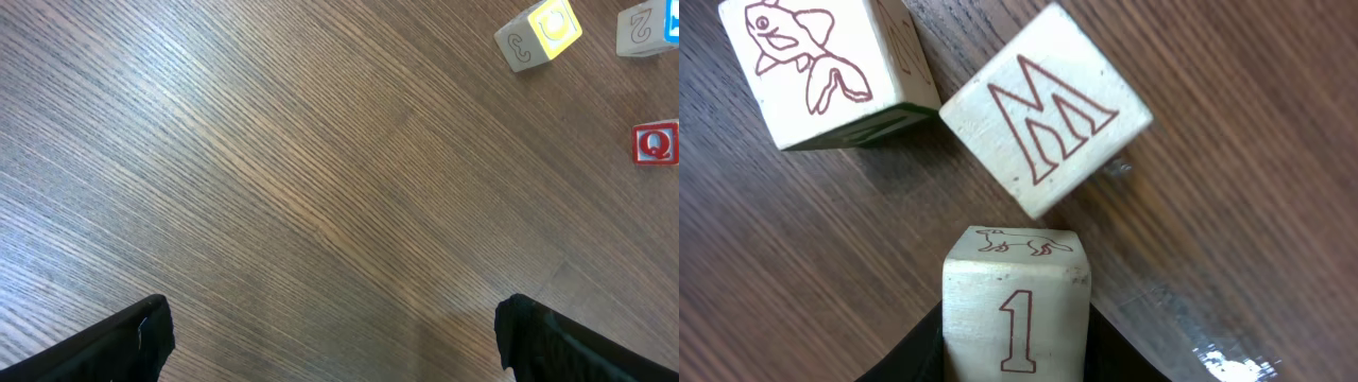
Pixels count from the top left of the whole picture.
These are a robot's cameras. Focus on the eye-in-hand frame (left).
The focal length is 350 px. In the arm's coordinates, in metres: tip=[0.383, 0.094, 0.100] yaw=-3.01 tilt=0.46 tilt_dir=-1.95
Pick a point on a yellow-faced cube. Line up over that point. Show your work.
Yellow-faced cube: at (539, 34)
Spot straight below the gripper: (295, 236)
Error right in the picture: about 0.139 m
Error up in the picture: about 0.120 m
Picture right, in the arm's axes = (cos(yaw), sin(yaw)) = (cos(-3.01), sin(-3.01)) = (-0.991, -0.131)
Picture up, in the arm's axes = (-sin(yaw), cos(yaw)) = (0.131, -0.991)
Move = error right * picture right + error up * picture up = 0.139 * (-0.991, -0.131) + 0.120 * (0.131, -0.991) = (-0.122, -0.137) m
Goal = tip + move = (0.383, 0.094) + (-0.122, -0.137) = (0.261, -0.043) m
Length of the move = sqrt((-0.122)^2 + (-0.137)^2) = 0.183 m
Lined up to begin with (within 0.02 m)? 0.183 >= 0.02, so no
